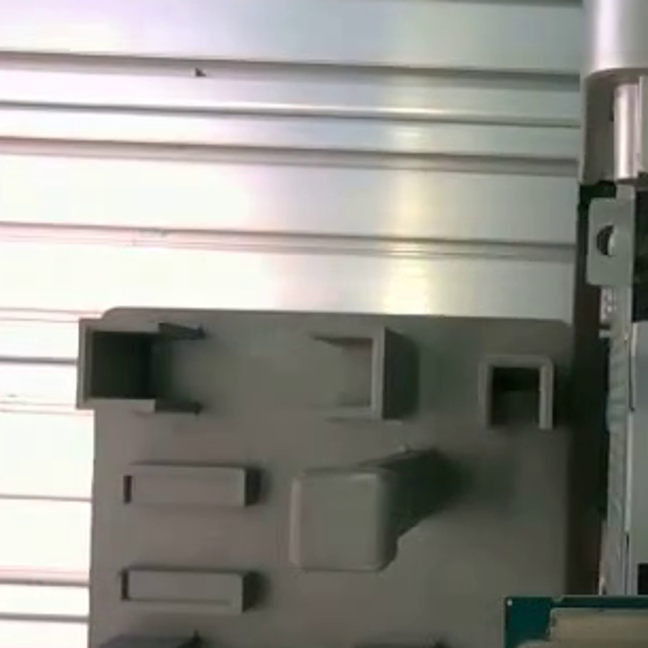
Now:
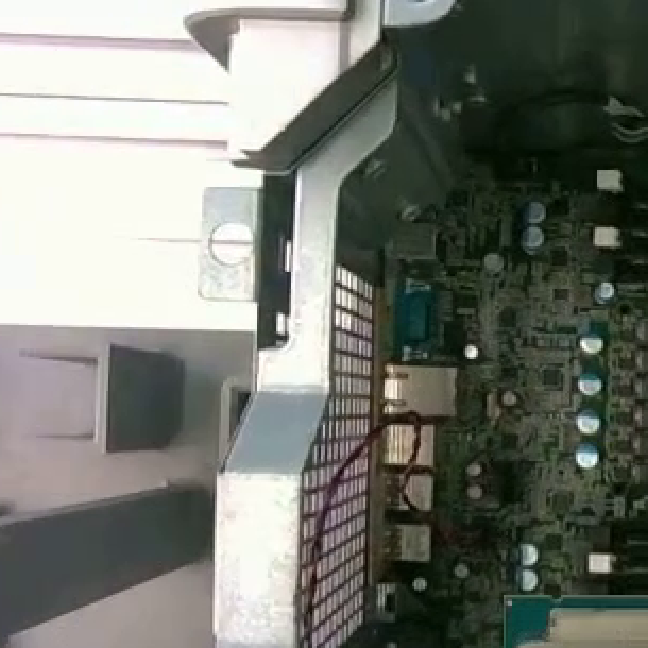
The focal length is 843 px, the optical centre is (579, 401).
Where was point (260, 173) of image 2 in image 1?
[633, 188]
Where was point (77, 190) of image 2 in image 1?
[327, 195]
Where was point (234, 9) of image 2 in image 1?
[639, 68]
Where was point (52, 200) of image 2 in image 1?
[305, 204]
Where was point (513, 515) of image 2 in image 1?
out of view
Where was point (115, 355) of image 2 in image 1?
[388, 337]
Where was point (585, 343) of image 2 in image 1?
out of view
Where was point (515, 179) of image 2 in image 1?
out of view
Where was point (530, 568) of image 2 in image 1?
out of view
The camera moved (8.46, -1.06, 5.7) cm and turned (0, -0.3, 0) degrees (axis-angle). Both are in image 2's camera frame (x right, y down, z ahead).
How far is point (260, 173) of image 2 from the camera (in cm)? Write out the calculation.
In image 1: (633, 188)
Lens distortion: small
Corrected for the turn = (633, 188) rotated by (0, 0.3, 0) degrees = (637, 188)
Shift in x = 637 − 260 = 377 px
Pixels from centre = 637 − 579 = 58 px
Depth = (focal length × move right − pixels from centre × move ahead) / shift = (843 × 8.46 − 58 × 5.7) / 377 = (7131.78 − 330.6) / 377 = 6801.18 / 377 = 18.0 cm
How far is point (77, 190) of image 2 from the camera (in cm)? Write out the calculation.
In image 1: (327, 195)
Lens distortion: too large to triangulate
Estimated depth ≈ 32.9 cm
